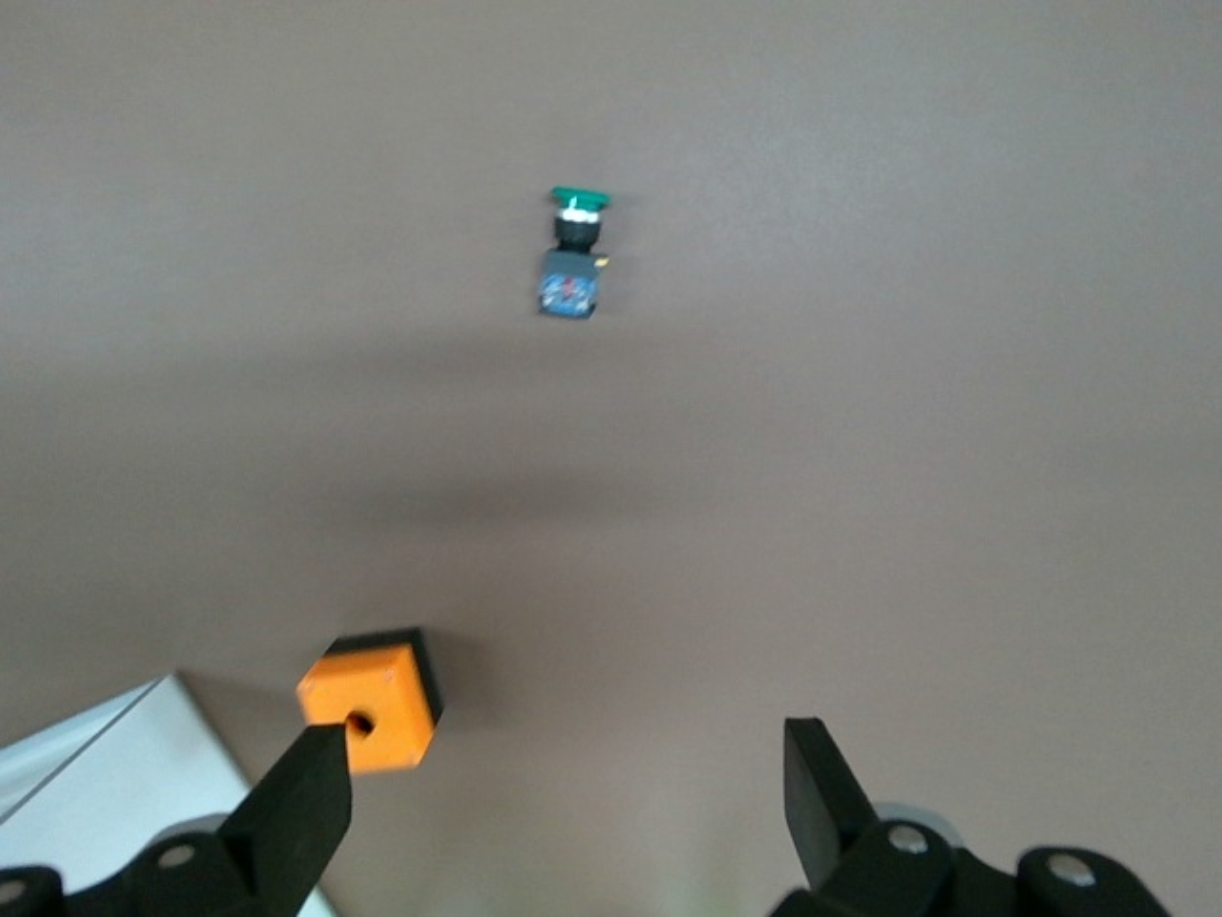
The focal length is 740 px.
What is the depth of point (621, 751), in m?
0.597
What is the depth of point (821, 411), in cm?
50.8
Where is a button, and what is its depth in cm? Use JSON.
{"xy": [569, 251], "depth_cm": 47.9}
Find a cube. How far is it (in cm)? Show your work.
Location: (373, 702)
Edge pixels: (362, 637), (379, 770)
Apparent size = √((379 − 362)² + (770 − 637)²) = 134 px
Real size ≈ 9.8 cm
Depth = focal length × real size / apparent size = 740 × 9.8 / 134 = 54.1 cm
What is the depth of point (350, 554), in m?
0.558
